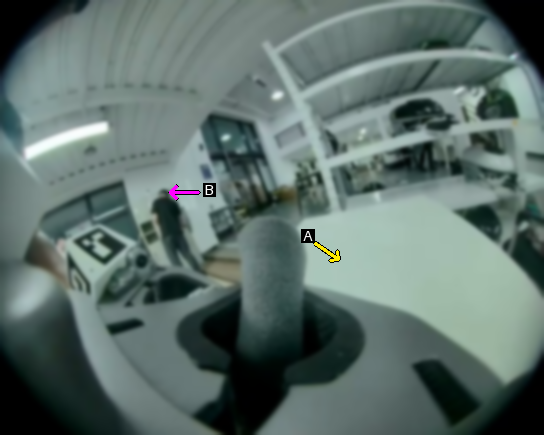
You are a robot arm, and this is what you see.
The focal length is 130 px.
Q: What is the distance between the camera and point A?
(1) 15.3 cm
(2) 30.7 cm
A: (2)
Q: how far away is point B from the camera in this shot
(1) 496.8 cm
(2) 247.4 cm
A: (2)
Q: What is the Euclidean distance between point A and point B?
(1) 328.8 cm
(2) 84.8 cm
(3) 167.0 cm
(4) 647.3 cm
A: (1)
